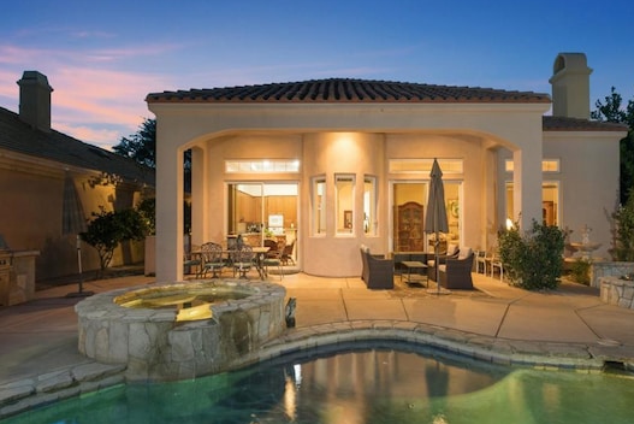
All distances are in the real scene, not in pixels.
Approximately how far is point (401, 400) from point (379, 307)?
2991 millimetres

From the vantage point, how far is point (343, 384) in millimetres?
4325

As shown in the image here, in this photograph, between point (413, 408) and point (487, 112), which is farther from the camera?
point (487, 112)

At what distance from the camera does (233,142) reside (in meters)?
11.7

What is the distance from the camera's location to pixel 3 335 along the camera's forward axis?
18.3 feet

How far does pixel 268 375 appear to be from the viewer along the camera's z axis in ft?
15.1

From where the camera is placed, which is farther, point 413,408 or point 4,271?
point 4,271

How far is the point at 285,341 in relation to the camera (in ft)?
17.0

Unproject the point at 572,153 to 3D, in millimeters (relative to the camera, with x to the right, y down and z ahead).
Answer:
(7633, -1741, 11084)

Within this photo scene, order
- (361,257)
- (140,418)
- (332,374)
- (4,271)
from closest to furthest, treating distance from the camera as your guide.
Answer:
(140,418)
(332,374)
(4,271)
(361,257)

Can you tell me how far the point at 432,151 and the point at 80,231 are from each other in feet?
30.5

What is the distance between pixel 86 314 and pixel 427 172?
9.39 metres

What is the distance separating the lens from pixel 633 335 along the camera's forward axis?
5.13 meters

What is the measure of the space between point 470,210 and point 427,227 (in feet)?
12.8

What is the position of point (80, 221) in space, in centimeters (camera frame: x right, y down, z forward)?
(-503, 20, 841)

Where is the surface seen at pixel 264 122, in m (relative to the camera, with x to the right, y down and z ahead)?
(-1.19, -2.03, 8.86)

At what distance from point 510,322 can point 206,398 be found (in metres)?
4.64

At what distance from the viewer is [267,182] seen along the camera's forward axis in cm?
1164

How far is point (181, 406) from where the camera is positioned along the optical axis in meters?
3.93

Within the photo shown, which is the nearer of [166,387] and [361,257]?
[166,387]

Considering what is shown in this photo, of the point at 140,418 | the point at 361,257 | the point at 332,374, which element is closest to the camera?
the point at 140,418

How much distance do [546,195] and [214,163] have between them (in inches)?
401

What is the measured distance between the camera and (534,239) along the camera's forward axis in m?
8.30
